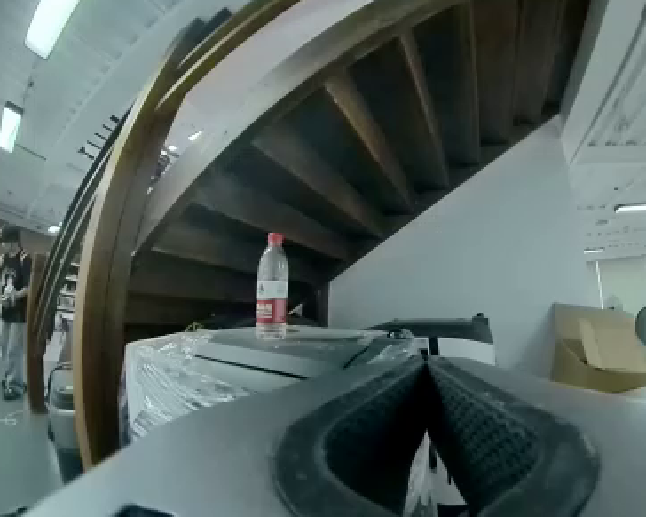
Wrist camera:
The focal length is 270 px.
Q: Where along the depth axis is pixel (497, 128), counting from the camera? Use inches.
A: I'd estimate 49.0 inches.
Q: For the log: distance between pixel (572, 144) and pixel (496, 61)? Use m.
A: I get 1.208 meters.
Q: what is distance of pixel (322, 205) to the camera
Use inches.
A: Looks like 48.4 inches.
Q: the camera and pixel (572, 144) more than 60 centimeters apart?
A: Yes.
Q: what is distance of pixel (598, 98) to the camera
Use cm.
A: Somewhere near 82.9 centimeters.
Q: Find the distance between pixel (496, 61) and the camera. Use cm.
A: About 80.7 centimeters.
